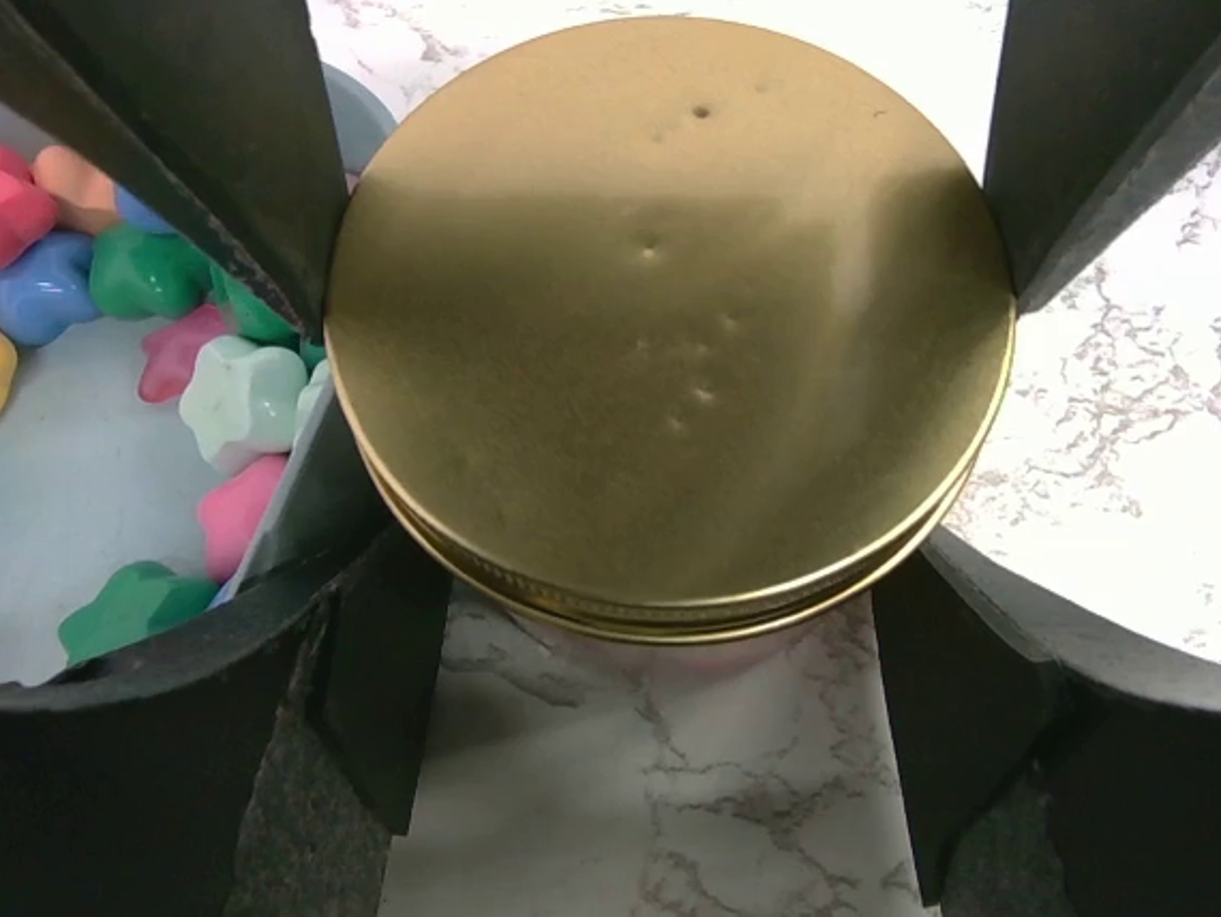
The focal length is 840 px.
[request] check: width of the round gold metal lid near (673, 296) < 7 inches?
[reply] Yes
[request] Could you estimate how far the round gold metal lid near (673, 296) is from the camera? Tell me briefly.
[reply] About 3.8 inches.
